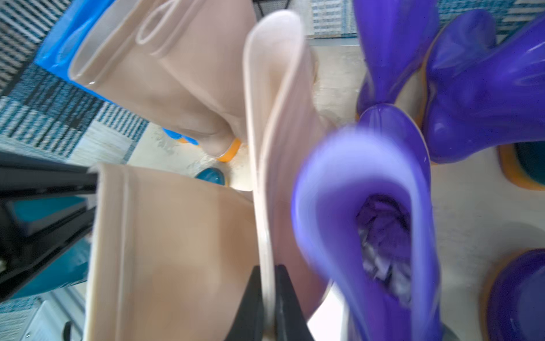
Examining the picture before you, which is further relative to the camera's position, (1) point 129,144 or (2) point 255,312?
(1) point 129,144

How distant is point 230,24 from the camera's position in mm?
226

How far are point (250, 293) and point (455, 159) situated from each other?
32.1 cm

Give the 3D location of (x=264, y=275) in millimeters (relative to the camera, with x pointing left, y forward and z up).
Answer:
(3, 78, -39)

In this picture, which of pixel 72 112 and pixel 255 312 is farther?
pixel 72 112

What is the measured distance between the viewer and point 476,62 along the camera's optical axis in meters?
0.216

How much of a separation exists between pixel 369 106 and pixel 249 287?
320 mm

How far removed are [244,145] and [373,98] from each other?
0.885 ft

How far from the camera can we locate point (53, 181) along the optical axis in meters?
0.100

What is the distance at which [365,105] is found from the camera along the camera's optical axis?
12.66 inches

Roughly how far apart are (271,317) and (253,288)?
1.2 centimetres

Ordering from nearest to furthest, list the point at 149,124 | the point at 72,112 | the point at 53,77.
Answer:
the point at 53,77 < the point at 72,112 < the point at 149,124

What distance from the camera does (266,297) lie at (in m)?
0.074

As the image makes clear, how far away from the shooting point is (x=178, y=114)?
0.293 m

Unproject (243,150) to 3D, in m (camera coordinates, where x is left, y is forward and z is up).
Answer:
(0.066, 0.443, 0.044)

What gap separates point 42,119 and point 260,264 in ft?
2.084

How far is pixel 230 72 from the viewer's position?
25.7 cm

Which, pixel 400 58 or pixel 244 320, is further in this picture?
pixel 400 58

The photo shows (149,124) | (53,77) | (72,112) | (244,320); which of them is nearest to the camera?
(244,320)

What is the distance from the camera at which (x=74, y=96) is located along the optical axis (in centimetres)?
46.1

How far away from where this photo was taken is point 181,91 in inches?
10.53

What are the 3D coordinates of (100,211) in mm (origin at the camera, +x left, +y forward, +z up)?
(94, 104, -21)

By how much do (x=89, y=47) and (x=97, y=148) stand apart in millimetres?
411
